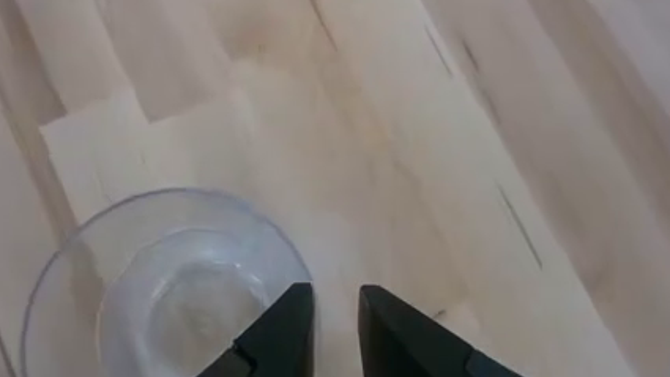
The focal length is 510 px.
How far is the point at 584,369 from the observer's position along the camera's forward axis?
0.686 ft

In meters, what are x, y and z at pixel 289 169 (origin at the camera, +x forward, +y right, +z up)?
(0.216, -0.020, 0.008)

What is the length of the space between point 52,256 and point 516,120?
0.672 feet

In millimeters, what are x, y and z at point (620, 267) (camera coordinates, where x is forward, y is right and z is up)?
(221, 118, -33)

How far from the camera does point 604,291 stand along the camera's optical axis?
21.8cm

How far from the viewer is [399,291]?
20.9cm

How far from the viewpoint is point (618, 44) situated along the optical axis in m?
0.246

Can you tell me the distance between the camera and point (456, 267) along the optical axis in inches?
8.41

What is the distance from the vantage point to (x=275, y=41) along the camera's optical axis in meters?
0.230

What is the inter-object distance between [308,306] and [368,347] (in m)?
0.015

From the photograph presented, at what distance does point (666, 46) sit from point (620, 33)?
2.1 cm

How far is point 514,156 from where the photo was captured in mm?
228

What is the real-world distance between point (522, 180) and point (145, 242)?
0.161 metres

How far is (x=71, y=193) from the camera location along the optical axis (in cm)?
20.4
